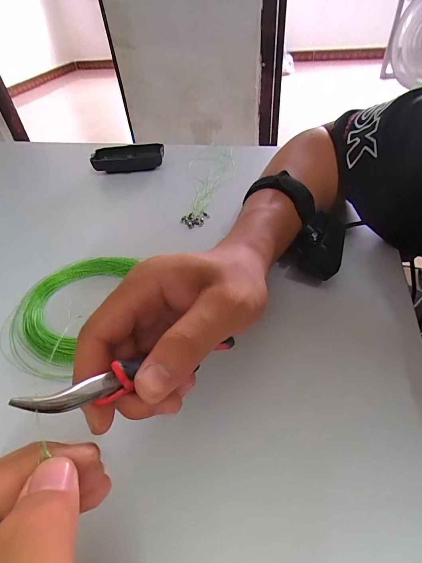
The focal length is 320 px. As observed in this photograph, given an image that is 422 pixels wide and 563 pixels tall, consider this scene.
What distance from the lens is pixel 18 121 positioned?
77.52 inches

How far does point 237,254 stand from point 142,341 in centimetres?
8.0

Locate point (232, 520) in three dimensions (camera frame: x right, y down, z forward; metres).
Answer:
(0.014, 0.157, 0.210)

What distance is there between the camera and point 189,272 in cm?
17.7

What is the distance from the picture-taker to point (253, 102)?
1.41 meters

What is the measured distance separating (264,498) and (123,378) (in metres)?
0.15

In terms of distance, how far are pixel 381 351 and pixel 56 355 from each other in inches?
10.20

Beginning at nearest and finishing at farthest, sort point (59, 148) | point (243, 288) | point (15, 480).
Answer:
point (15, 480)
point (243, 288)
point (59, 148)

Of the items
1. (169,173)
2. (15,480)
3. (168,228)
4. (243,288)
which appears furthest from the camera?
(168,228)

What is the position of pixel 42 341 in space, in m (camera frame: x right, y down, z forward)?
(-0.140, 0.050, 0.266)

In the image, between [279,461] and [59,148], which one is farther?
[59,148]

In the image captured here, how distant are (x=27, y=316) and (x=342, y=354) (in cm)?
27.7

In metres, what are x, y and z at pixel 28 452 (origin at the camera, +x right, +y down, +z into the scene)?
(-0.067, 0.063, 0.117)

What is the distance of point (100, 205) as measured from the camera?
50.4cm

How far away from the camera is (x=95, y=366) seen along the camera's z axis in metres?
0.16

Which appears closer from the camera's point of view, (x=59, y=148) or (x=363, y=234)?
(x=363, y=234)

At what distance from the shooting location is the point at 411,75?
3.677 ft

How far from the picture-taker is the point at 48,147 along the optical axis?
2.093 feet

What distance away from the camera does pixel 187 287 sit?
177 mm

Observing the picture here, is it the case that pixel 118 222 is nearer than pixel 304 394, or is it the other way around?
pixel 304 394

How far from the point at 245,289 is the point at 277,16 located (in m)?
1.48

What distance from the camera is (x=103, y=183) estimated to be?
0.51m

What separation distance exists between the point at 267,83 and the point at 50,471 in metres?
1.56
